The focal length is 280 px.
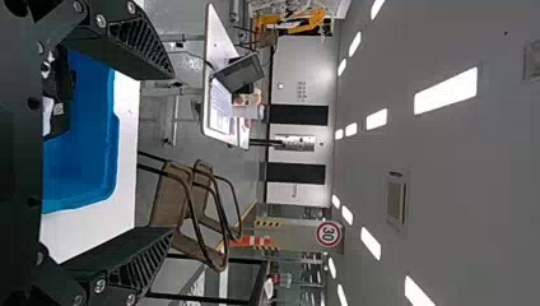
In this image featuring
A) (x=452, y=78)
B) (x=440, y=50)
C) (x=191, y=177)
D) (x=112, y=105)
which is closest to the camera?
(x=112, y=105)

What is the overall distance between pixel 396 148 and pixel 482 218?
7.083ft

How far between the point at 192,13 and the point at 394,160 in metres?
3.600

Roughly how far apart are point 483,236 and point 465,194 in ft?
1.358

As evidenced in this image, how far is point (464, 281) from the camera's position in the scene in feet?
8.436

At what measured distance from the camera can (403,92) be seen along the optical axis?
427.1 centimetres

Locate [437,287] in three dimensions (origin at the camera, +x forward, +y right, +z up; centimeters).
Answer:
(302.5, 180.1, -150.0)

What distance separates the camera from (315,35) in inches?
336.29

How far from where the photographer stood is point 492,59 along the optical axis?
2344 mm

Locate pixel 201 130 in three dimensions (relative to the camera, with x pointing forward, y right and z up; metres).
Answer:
(1.210, -0.317, 0.092)

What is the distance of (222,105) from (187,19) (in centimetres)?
177.6

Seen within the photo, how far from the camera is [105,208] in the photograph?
0.501m

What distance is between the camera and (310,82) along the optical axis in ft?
28.761

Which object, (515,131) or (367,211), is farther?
(367,211)

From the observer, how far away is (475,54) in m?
2.567

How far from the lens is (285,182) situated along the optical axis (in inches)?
377.10

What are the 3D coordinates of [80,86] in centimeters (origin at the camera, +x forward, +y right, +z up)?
(39.1, -27.6, 9.4)

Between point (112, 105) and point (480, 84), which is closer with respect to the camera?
point (112, 105)

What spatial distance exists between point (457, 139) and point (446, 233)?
1002mm

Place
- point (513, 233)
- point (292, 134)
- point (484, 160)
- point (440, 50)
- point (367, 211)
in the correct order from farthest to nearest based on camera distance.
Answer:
point (292, 134), point (367, 211), point (440, 50), point (484, 160), point (513, 233)

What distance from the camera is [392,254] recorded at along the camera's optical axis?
431.9 centimetres

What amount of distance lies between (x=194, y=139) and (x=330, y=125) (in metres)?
6.644

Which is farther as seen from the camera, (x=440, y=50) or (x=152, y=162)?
(x=440, y=50)
